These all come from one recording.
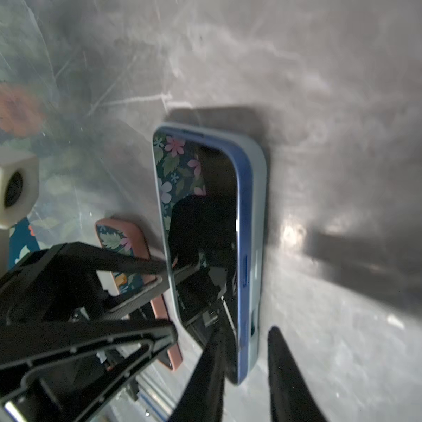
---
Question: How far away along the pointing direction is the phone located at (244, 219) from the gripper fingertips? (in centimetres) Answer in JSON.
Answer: {"estimate_cm": 2.4}

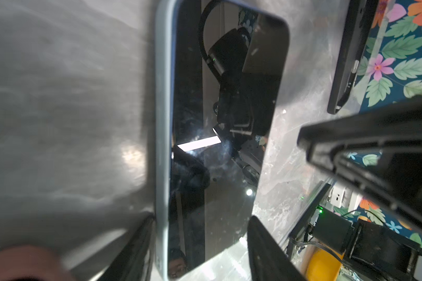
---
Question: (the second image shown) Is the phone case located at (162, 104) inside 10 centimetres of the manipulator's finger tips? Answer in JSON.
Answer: {"estimate": true}

